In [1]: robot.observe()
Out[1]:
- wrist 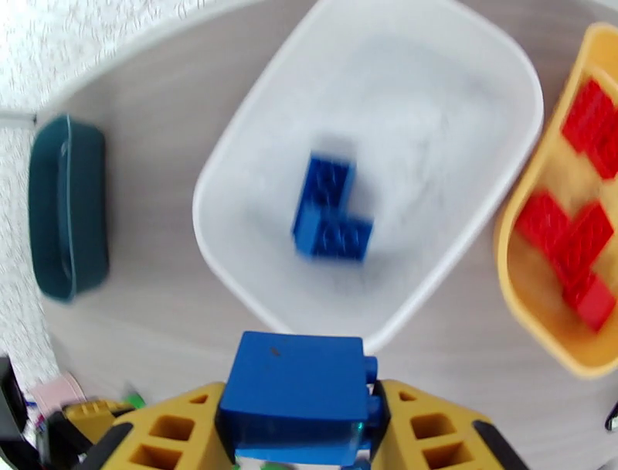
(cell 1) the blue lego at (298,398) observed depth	0.07 m.
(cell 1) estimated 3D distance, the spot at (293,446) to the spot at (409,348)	0.20 m.
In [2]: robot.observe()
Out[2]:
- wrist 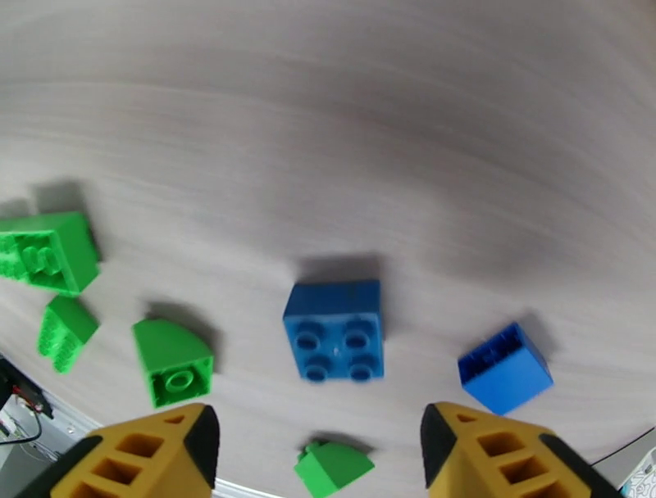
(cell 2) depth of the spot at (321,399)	0.16 m.
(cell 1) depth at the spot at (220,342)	0.31 m.
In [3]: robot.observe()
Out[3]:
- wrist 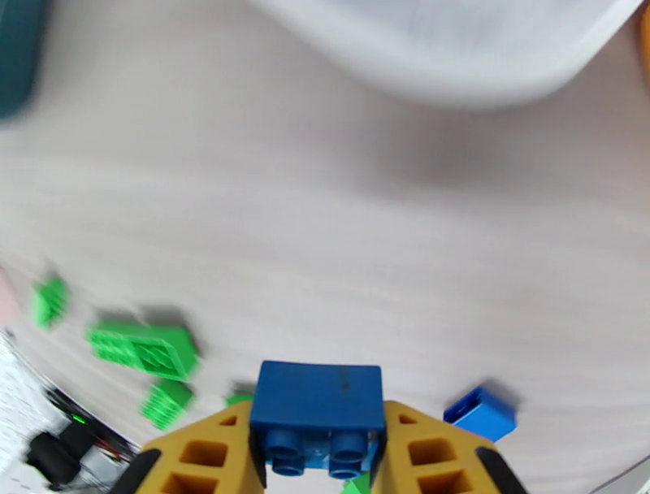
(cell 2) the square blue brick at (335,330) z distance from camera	0.11 m.
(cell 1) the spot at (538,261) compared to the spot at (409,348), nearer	The spot at (538,261).
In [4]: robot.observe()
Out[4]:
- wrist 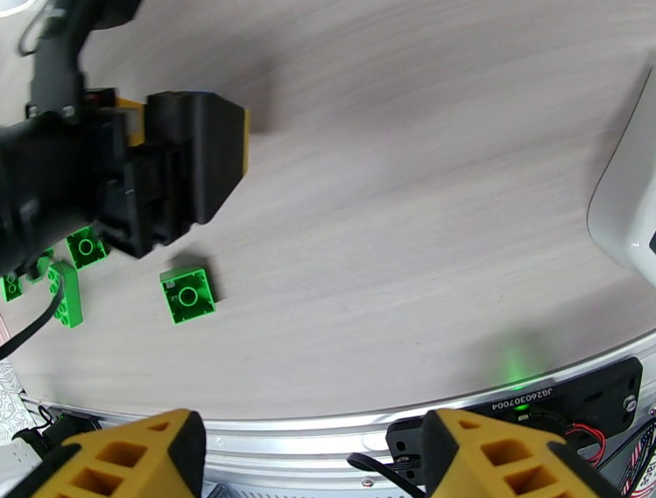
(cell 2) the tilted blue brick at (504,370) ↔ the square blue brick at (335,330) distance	0.07 m.
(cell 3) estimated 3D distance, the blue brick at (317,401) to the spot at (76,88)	0.25 m.
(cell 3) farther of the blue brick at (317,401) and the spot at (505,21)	The spot at (505,21).
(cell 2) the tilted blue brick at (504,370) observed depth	0.11 m.
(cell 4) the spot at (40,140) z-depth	0.10 m.
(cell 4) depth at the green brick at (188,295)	0.24 m.
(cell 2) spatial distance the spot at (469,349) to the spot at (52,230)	0.18 m.
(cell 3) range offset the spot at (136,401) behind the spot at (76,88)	0.11 m.
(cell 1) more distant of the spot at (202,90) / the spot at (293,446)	The spot at (202,90).
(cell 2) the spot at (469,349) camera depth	0.13 m.
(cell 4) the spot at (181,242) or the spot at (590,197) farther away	The spot at (181,242).
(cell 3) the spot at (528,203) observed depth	0.13 m.
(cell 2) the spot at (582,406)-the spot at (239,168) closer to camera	The spot at (239,168).
